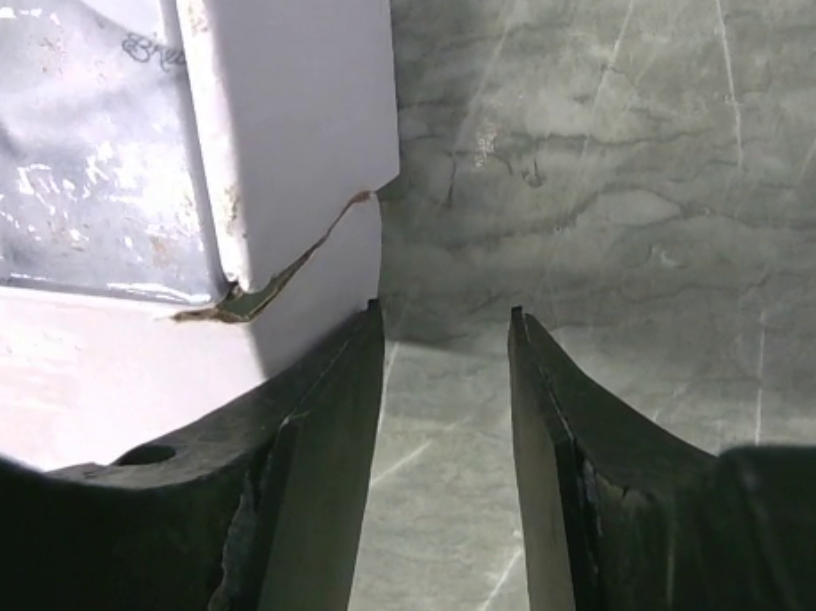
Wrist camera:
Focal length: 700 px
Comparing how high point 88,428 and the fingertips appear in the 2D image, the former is lower.
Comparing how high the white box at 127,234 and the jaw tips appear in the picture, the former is higher.
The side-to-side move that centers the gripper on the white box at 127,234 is 47 millimetres to the left.
